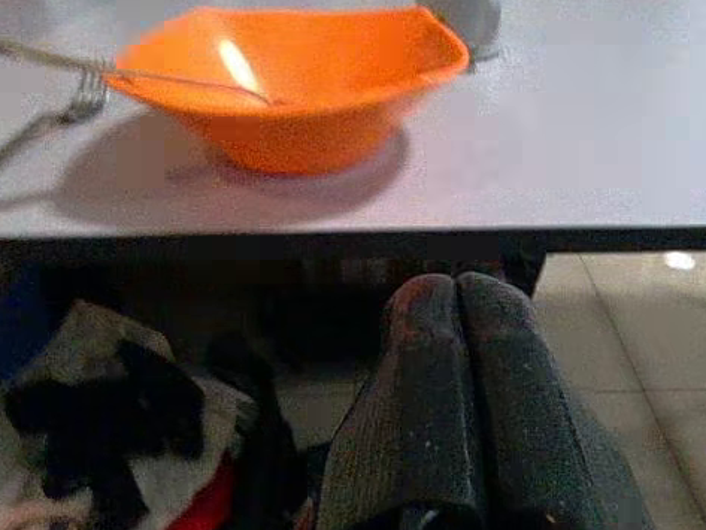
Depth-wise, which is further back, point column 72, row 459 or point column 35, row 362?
Point column 35, row 362 is farther.

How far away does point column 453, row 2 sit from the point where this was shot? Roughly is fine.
About 454 mm from the camera.

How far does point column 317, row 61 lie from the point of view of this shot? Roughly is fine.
Estimated at 388 mm.

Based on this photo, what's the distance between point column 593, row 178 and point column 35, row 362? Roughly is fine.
Looks like 770 mm.

